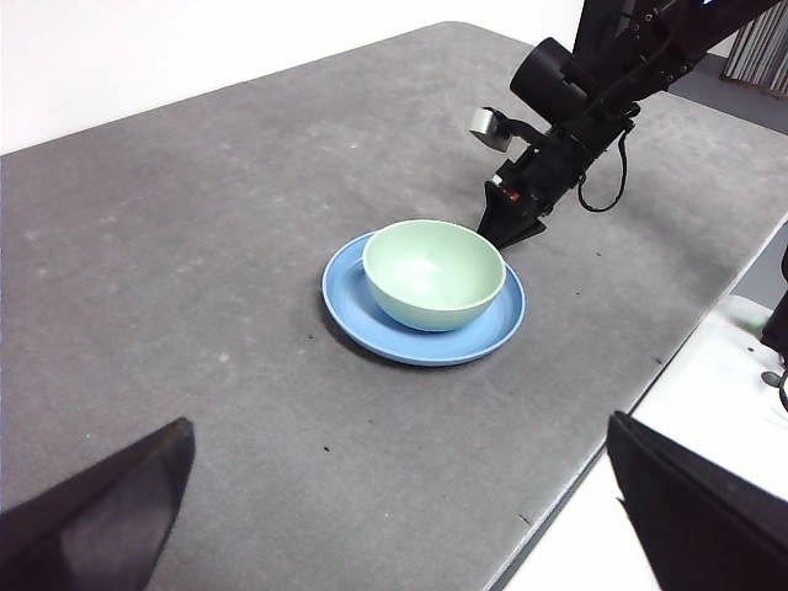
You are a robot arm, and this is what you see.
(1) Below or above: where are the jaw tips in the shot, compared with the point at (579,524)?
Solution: Above
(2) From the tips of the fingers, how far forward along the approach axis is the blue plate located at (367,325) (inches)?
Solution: 15.0 inches
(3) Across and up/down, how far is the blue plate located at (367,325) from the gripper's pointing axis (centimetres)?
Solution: Left by 3.5 centimetres; down by 14.0 centimetres
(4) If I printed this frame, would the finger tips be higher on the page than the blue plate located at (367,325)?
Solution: No
